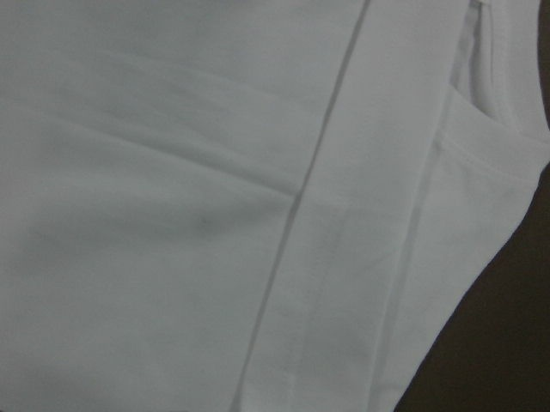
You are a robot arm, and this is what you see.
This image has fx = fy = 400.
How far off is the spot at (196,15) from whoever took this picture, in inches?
I'd estimate 6.9 inches.

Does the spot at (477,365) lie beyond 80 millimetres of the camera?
Yep.

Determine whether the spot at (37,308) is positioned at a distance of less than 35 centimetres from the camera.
Yep.

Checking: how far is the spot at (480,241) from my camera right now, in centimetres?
Its depth is about 19.4 centimetres.

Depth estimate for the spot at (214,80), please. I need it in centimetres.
I'd say 17.5 centimetres.

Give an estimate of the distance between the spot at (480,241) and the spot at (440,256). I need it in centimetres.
Roughly 2.3 centimetres.

